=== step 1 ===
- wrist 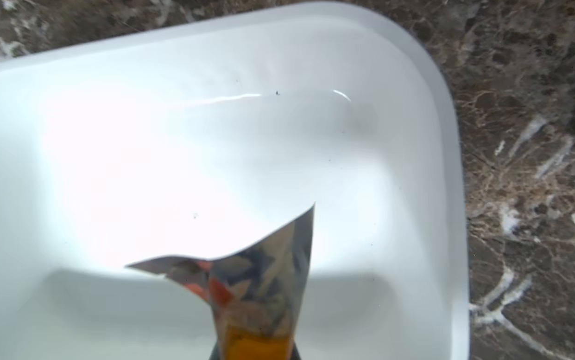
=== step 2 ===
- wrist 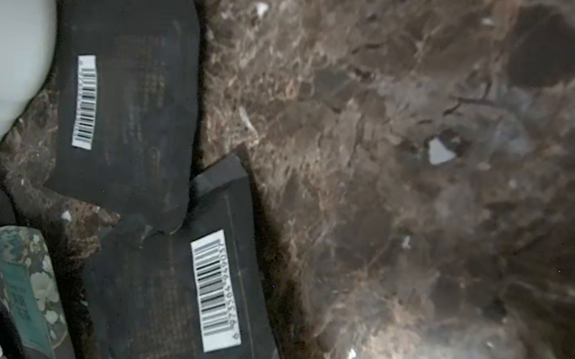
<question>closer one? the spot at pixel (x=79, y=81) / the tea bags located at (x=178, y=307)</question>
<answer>tea bags located at (x=178, y=307)</answer>
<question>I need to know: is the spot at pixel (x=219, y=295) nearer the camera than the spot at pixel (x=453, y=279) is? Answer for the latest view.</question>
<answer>No</answer>
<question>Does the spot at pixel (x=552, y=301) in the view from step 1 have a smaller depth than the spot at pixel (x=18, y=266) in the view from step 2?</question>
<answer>Yes</answer>
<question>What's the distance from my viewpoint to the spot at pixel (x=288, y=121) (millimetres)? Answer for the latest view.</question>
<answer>134</answer>
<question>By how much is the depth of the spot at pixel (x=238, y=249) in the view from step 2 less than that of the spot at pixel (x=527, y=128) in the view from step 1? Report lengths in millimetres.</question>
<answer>32</answer>
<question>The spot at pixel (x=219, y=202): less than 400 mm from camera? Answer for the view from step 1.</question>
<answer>Yes</answer>
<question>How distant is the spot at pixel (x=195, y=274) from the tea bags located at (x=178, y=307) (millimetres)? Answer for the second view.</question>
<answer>15</answer>
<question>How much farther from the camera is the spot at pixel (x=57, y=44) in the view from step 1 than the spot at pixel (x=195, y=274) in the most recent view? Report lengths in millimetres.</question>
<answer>34</answer>
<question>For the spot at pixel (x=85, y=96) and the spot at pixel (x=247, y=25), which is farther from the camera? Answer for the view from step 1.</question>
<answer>spot at pixel (x=85, y=96)</answer>
